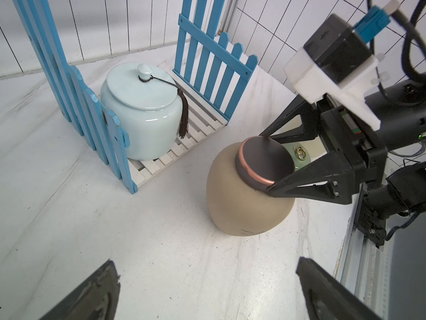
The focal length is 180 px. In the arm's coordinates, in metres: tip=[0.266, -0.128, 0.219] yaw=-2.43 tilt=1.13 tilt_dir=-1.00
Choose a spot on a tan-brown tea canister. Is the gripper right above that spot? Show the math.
Tan-brown tea canister: pixel (245, 202)
Spot straight below the gripper: (161, 292)
Offset right in the image ≈ 0.070 m
Offset up in the image ≈ 0.075 m
Image right, in the arm's axes = (cos(yaw), sin(yaw)) = (cos(-2.43), sin(-2.43)) = (-0.757, -0.653)
Image up, in the arm's axes = (-sin(yaw), cos(yaw)) = (0.653, -0.757)
Move = offset right × image right + offset up × image up = 0.070 × (-0.757, -0.653) + 0.075 × (0.653, -0.757) = (-0.004, -0.102) m
New position = tip + move = (0.266, -0.128) + (-0.004, -0.102) = (0.262, -0.230) m
Length of the move = √((-0.004)² + (-0.102)²) = 0.102 m
Lined up (within 0.02 m)? 0.102 ≥ 0.02, so no
